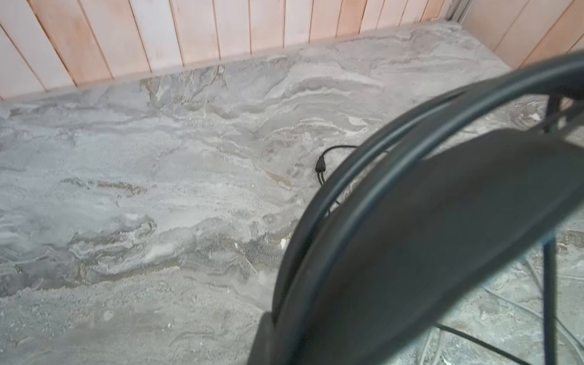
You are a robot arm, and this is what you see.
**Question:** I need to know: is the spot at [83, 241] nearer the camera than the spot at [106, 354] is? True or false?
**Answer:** False

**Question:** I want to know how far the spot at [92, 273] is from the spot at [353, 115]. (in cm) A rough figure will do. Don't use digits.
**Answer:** Forty-five centimetres

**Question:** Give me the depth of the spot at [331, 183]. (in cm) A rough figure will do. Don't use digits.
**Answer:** Nine centimetres

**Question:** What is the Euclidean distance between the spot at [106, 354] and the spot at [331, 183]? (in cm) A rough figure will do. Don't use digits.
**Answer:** Thirty-six centimetres

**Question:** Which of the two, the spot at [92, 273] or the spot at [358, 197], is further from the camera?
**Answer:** The spot at [92, 273]

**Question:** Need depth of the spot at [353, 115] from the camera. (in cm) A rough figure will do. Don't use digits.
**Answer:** Fifty-three centimetres

